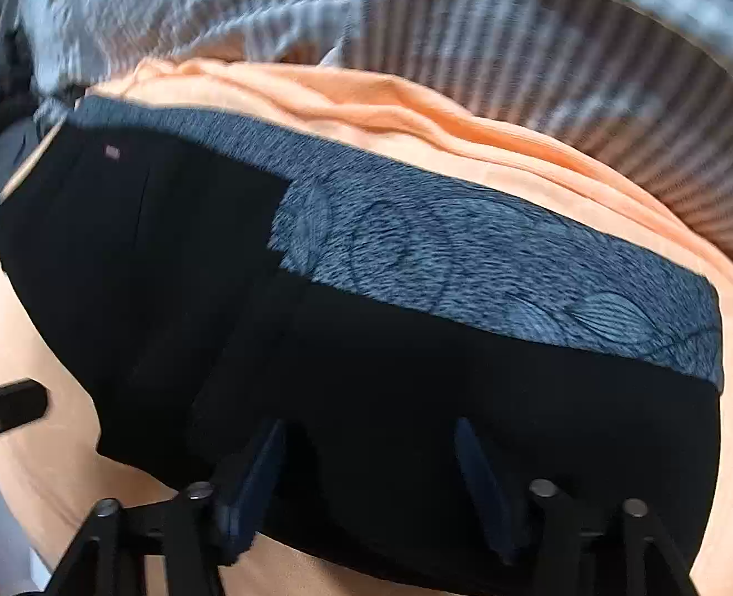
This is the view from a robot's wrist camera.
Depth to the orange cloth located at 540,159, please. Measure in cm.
~19.3 cm
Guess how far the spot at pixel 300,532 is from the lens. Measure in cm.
~10.5 cm
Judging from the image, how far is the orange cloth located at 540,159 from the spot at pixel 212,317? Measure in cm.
~21.6 cm
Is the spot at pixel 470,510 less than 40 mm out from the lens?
No
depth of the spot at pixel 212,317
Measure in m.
~0.147 m
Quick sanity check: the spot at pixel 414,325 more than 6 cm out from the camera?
Yes
